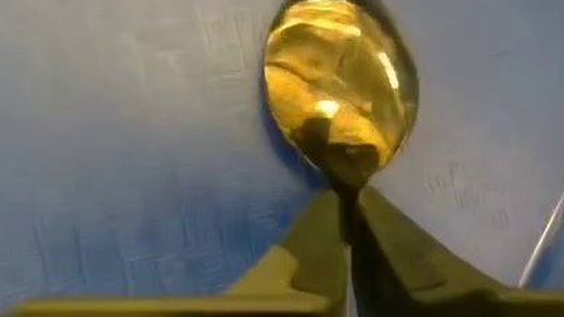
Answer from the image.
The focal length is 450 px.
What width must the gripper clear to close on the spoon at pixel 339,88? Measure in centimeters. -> 5 cm
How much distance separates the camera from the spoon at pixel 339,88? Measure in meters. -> 0.11 m
